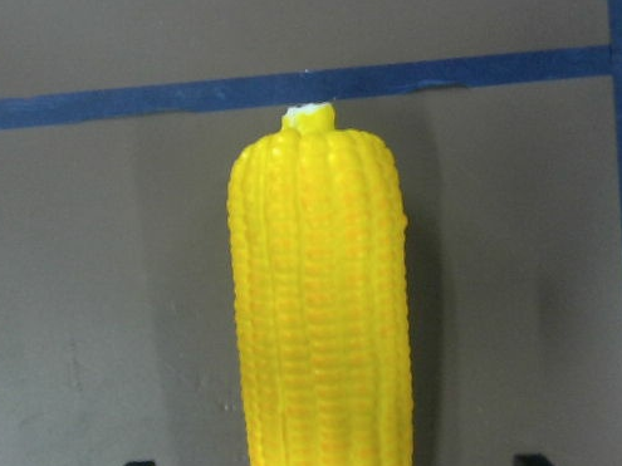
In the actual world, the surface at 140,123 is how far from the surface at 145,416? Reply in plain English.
The distance from the surface at 140,123 to the surface at 145,416 is 9.6cm.

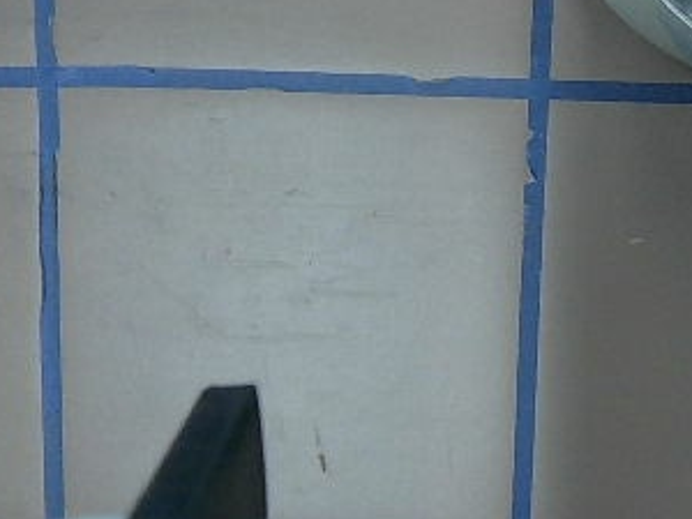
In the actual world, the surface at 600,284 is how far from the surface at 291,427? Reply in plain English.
The distance from the surface at 600,284 to the surface at 291,427 is 17.1cm.

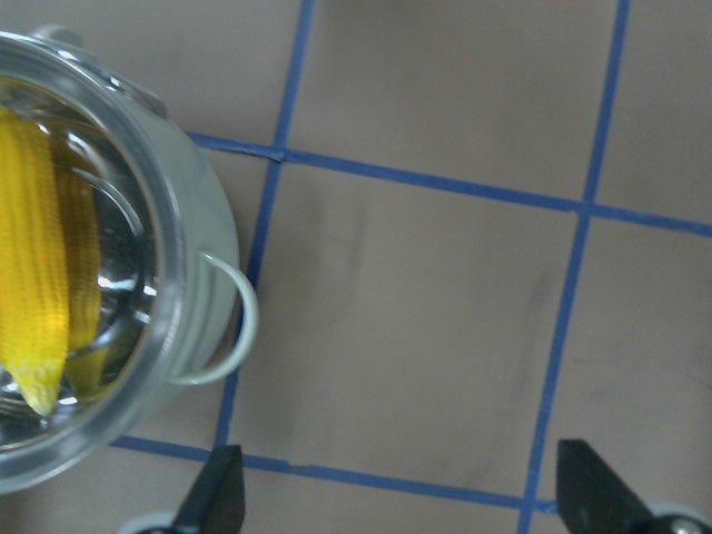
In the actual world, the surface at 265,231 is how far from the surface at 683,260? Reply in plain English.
The distance from the surface at 265,231 to the surface at 683,260 is 32.3cm.

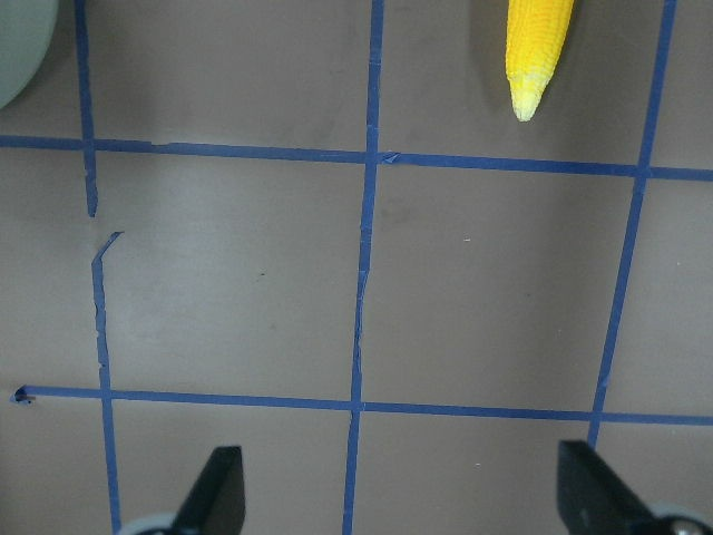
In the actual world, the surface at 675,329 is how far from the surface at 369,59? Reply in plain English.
The distance from the surface at 675,329 to the surface at 369,59 is 37.4cm.

